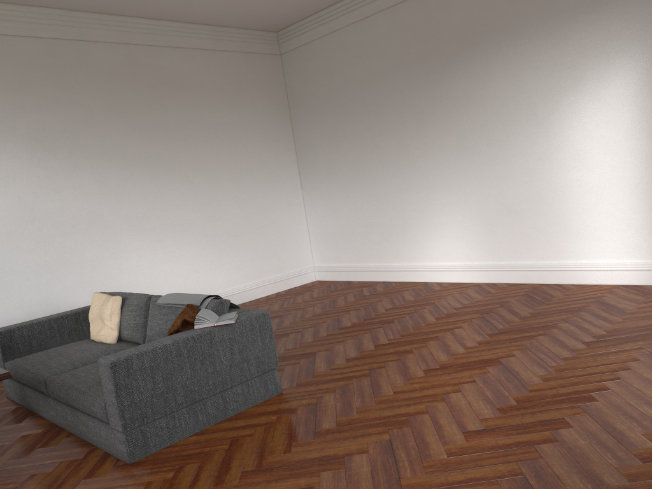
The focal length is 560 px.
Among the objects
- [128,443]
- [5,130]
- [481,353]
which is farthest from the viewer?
[5,130]

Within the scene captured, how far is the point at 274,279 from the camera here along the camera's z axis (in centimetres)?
874

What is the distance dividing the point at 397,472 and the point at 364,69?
20.3 ft

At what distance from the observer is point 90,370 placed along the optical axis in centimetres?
424

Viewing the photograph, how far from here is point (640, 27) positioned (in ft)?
17.7

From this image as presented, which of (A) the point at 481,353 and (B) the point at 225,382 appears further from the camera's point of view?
(A) the point at 481,353

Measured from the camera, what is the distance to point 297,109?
8918mm

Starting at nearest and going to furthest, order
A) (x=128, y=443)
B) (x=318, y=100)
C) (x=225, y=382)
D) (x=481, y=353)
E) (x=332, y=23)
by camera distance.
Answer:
(x=128, y=443), (x=225, y=382), (x=481, y=353), (x=332, y=23), (x=318, y=100)

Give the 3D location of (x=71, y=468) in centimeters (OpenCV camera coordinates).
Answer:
(-157, 131, 349)

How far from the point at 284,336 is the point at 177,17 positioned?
4.57 metres

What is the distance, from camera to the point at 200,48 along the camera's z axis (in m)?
7.90

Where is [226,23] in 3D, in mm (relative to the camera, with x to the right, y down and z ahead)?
(-1417, -3333, 8077)

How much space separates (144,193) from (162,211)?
0.32m

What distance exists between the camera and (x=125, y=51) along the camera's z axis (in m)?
7.15

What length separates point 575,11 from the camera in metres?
5.77

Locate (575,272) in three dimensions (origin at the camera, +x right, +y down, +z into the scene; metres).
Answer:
(2.77, 0.18, 6.26)

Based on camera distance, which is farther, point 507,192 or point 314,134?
point 314,134

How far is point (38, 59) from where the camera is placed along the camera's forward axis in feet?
21.1

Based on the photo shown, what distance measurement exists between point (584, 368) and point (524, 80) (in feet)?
12.1

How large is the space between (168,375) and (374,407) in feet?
4.44

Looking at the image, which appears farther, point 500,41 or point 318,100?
point 318,100

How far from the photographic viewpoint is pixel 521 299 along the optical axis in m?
5.98

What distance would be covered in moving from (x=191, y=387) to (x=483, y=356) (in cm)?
222
